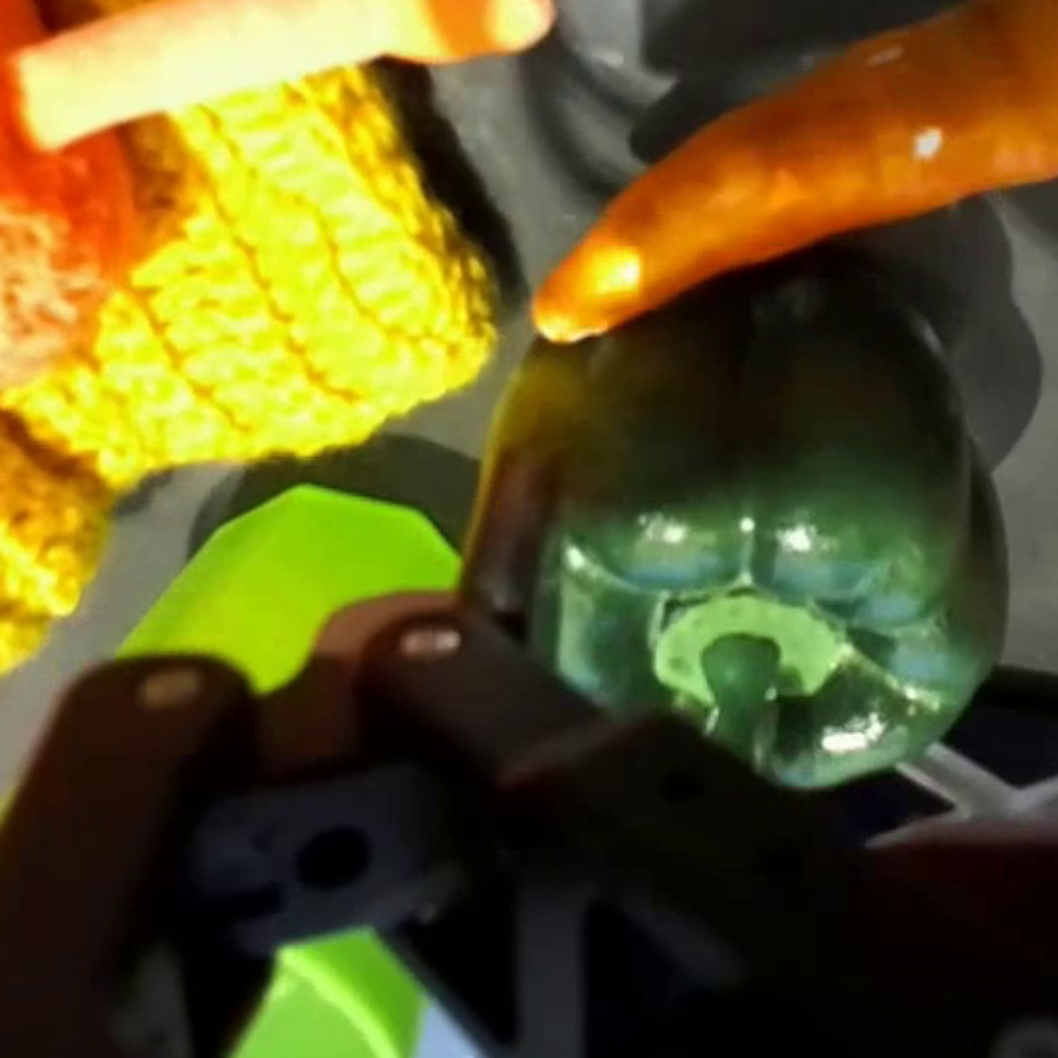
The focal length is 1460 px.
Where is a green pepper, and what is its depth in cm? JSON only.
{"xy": [735, 538], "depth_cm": 19.8}
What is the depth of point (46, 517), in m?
0.27
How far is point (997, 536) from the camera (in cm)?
23.5
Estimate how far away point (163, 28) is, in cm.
20.8
